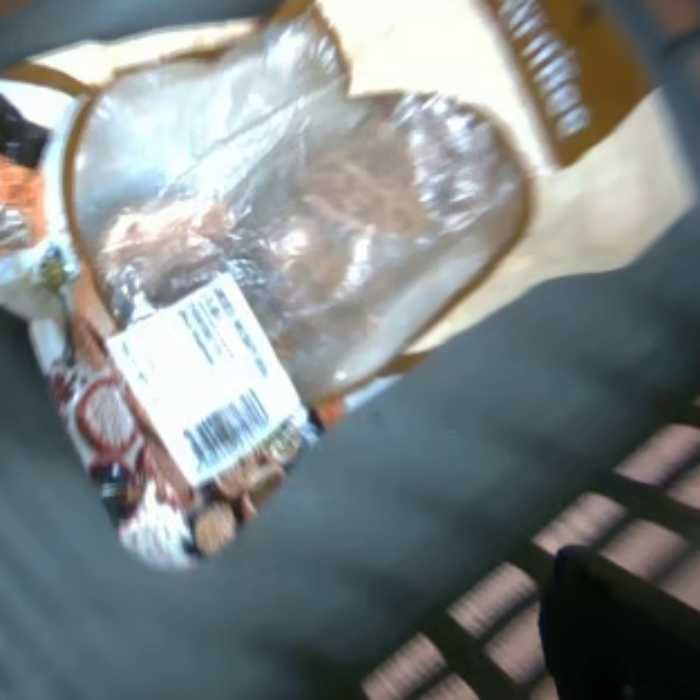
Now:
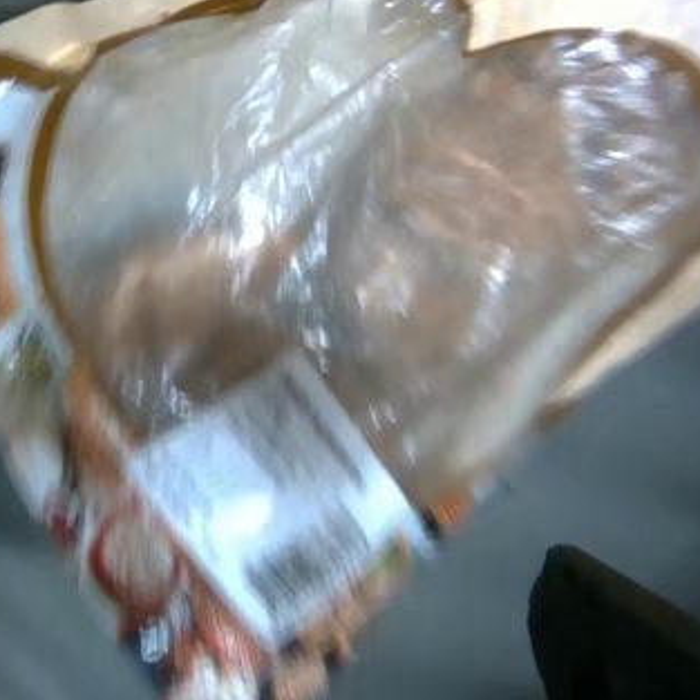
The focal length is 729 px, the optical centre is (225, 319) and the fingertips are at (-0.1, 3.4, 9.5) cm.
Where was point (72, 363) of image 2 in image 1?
[79, 275]
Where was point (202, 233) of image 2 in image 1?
[172, 195]
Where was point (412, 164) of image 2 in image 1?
[310, 164]
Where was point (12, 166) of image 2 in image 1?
[53, 142]
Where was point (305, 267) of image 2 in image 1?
[237, 220]
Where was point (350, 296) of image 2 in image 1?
[265, 243]
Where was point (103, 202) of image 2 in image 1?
[110, 171]
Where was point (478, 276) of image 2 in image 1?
[351, 243]
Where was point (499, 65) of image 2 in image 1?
[369, 109]
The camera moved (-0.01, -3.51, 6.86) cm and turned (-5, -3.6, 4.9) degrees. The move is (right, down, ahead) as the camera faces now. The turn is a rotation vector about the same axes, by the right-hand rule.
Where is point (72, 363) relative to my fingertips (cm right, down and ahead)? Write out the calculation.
Match in image 1: (79, 275)
Lens distortion: small
With the camera's turn undone = (79, 275) rotated by (5, 3.6, -4.9) degrees = (119, 222)
Shift in y = 222 - 363 = -141 px
Pixels from centre = 222 - 319 = -97 px
Depth = (focal length * move down - pixels from centre * move ahead) / shift = (729 * (-3.51) - (-97) * 6.86) / (-141) = (-2558.79 - (-665.42)) / (-141) = -1893.37 / (-141) = 13.4 cm
Right of the camera = (x - centre x) * depth / focal length = (72 - 225) * 13.4 / 729 = -2.8 cm
Down from the camera = (y - centre y) * depth / focal length = (363 - 319) * 13.4 / 729 = 0.8 cm
Offset = (right, down, depth) - fingertips = (-2.8, 0.8, 13.4) - (-0.1, 3.4, 9.5) = (-2.7, -2.6, 3.9) cm
Between the fingers? no
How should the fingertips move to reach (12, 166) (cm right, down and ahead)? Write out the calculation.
Match in image 1: (53, 142)
Lens distortion: small
With the camera's turn undone = (53, 142) rotated by (5, 3.6, -4.9) degrees = (80, 90)
Shift in y = 90 - 166 = -76 px
Pixels from centre = 90 - 319 = -229 px
Depth = (focal length * move down - pixels from centre * move ahead) / shift = (729 * (-3.51) - (-229) * 6.86) / (-76) = (-2558.79 - (-1570.94)) / (-76) = -987.85 / (-76) = 13.0 cm
Right of the camera = (x - centre x) * depth / focal length = (12 - 225) * 13.0 / 729 = -3.8 cm
Down from the camera = (y - centre y) * depth / focal length = (166 - 319) * 13.0 / 729 = -2.7 cm
Offset = (right, down, depth) - fingertips = (-3.8, -2.7, 13.0) - (-0.1, 3.4, 9.5) = (-3.7, -6.1, 3.5) cm
Between the fingers? no
